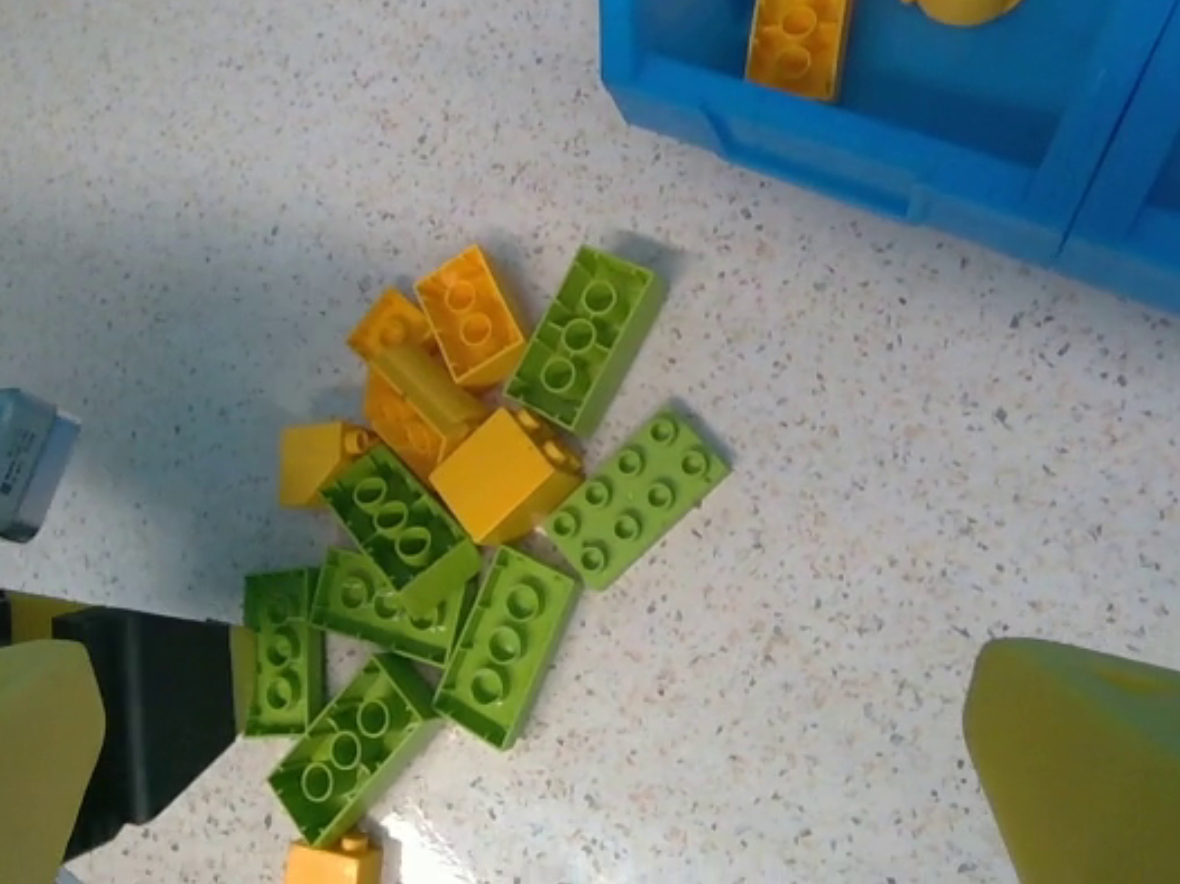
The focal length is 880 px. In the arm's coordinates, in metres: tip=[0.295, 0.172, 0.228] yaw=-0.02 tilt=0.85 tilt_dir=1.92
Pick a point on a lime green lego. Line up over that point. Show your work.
Lime green lego: pixel (651, 483)
Where the gripper would land: (787, 657)
Error right in the image ≈ -0.039 m
Error up in the image ≈ 0.058 m
Image right, in the arm's axes = (cos(yaw), sin(yaw)) = (cos(-0.02), sin(-0.02)) = (1.000, -0.020)
Image up, in the arm's axes = (-sin(yaw), cos(yaw)) = (0.020, 1.000)
Move = error right × image right + error up × image up = -0.039 × (1.000, -0.020) + 0.058 × (0.020, 1.000) = (-0.038, 0.059) m
Target = tip + move = (0.295, 0.172) + (-0.038, 0.059) = (0.257, 0.231) m
Length of the move = √((-0.038)² + 0.059²) = 0.070 m
Lined up to begin with (within 0.02 m)? 0.070 ≥ 0.02, so no
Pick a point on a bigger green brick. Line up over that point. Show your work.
Bigger green brick: pixel (407, 532)
Where the gripper would land: (787, 657)
Error right in the image ≈ -0.124 m
Error up in the image ≈ 0.044 m
Image right, in the arm's axes = (cos(yaw), sin(yaw)) = (cos(-0.02), sin(-0.02)) = (1.000, -0.020)
Image up, in the arm's axes = (-sin(yaw), cos(yaw)) = (0.020, 1.000)
Move = error right × image right + error up × image up = -0.124 × (1.000, -0.020) + 0.044 × (0.020, 1.000) = (-0.123, 0.046) m
Target = tip + move = (0.295, 0.172) + (-0.123, 0.046) = (0.172, 0.218) m
Length of the move = √((-0.123)² + 0.046²) = 0.131 m
Lined up to begin with (within 0.02 m)? 0.131 ≥ 0.02, so no
